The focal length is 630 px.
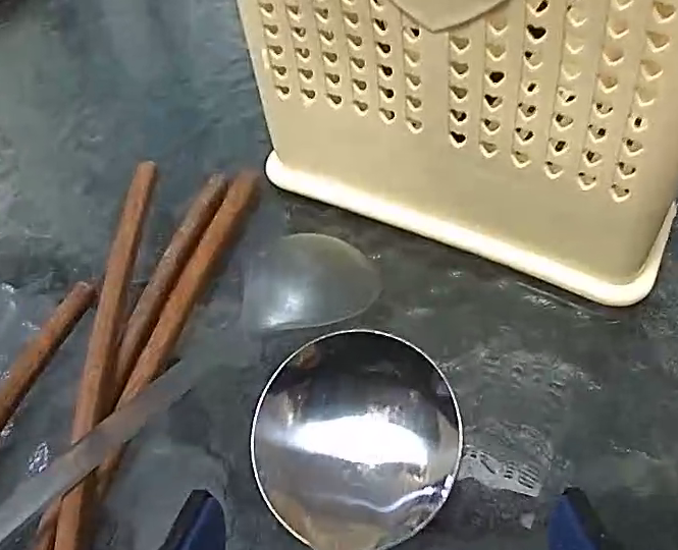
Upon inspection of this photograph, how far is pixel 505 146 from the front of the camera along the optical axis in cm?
15.4

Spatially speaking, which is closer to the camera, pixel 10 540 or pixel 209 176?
pixel 10 540

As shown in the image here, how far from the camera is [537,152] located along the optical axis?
0.150 m

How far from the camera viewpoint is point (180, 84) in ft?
0.914

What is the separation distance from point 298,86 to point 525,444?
0.388 ft

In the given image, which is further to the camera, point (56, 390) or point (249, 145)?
point (249, 145)

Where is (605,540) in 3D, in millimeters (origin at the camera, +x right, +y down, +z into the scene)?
(43, 43, 89)

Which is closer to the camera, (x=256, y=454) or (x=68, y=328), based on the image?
(x=256, y=454)

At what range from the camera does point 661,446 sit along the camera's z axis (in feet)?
0.449

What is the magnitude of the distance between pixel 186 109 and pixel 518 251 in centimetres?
16.0

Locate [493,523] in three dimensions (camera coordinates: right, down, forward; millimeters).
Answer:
(34, 55, 130)

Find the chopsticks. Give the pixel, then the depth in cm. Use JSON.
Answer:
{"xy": [119, 330], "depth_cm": 17.2}

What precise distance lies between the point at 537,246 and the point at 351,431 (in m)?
0.081

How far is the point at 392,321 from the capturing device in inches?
6.77

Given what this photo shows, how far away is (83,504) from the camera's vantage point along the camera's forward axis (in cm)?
13.5

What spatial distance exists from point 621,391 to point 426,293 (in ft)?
0.200

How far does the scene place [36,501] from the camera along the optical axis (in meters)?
0.141

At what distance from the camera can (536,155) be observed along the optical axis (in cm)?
15.1
